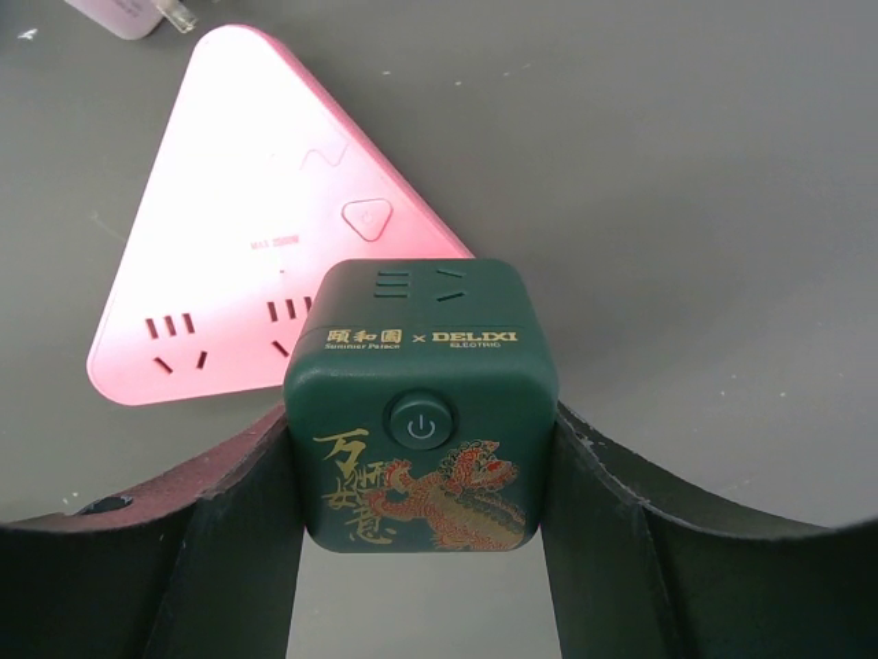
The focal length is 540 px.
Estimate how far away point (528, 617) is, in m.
0.256
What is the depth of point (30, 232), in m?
0.206
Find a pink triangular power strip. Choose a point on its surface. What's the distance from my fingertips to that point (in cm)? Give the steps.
Where the fingertips would meet: at (425, 407), depth ≈ 14.9 cm
Pink triangular power strip: at (269, 191), depth ≈ 17.5 cm
Forward = object depth - fingertip depth = 17.5 - 14.9 = 2.6 cm
Right of the fingertips ≈ -5.1 cm
Down from the fingertips ≈ -6.7 cm
Total distance = sqrt(forward^2 + right^2 + down^2) = sqrt(2.6^2 + (-5.1)^2 + (-6.7)^2) = 8.8 cm
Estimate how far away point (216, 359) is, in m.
0.188
